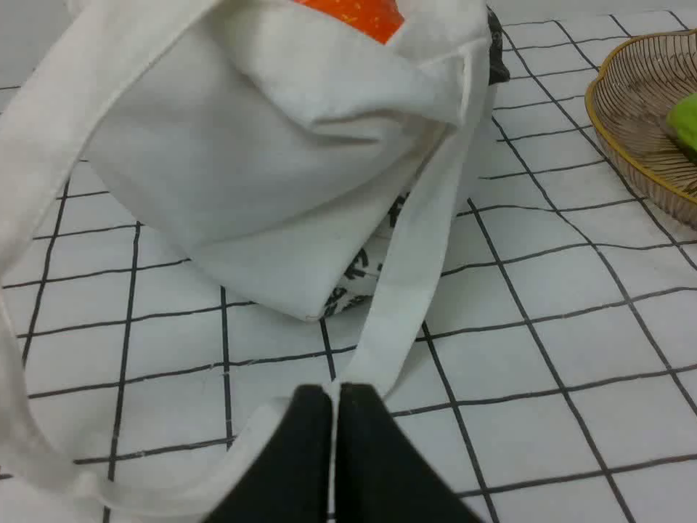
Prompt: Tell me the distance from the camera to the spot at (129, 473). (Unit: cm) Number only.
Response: 25.6

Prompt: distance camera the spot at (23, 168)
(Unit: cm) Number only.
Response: 17.7

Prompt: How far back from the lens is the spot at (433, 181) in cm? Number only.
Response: 25.3

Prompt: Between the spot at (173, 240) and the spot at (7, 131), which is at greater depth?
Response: spot at (173, 240)

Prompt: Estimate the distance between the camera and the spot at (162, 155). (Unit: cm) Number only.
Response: 23.4

